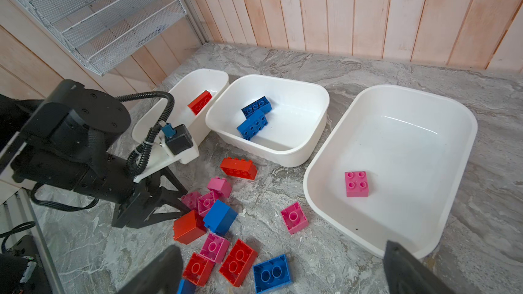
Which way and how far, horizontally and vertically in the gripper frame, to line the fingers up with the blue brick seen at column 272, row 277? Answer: Left: 0.7cm, down: 19.5cm.
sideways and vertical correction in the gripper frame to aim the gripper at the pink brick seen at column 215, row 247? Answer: Left: 9.5cm, down: 19.3cm.
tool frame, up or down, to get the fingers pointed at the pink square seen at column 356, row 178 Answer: Down.
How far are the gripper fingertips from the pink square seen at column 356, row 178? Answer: 25.3cm.
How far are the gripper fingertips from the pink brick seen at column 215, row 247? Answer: 26.1cm.
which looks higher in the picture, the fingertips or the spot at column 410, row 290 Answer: The fingertips.
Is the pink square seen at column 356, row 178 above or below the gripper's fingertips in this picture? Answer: Above.
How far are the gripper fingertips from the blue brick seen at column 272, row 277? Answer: 22.2cm.
